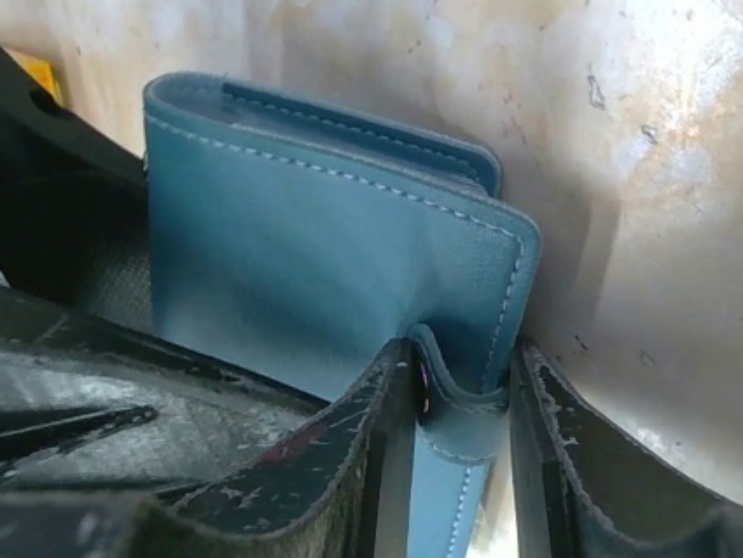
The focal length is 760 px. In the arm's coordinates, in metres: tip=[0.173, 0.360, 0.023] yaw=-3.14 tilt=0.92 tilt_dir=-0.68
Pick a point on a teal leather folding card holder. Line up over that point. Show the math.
Teal leather folding card holder: at (338, 237)
Spot straight below the gripper: (464, 350)
Offset right in the picture ~ -0.013 m
Offset up in the picture ~ 0.025 m
Picture right, in the arm's axes = (cos(yaw), sin(yaw)) = (cos(-3.14), sin(-3.14)) = (-1.000, -0.002)
Picture up, in the arm's axes = (-sin(yaw), cos(yaw)) = (0.002, -1.000)
Move = offset right * picture right + offset up * picture up = -0.013 * (-1.000, -0.002) + 0.025 * (0.002, -1.000) = (0.013, -0.025) m
Goal = tip + move = (0.173, 0.360) + (0.013, -0.025) = (0.186, 0.335) m
Distance to move = sqrt(0.013**2 + (-0.025)**2) = 0.028 m
Lined up to begin with (within 0.02 m)? 0.028 >= 0.02, so no
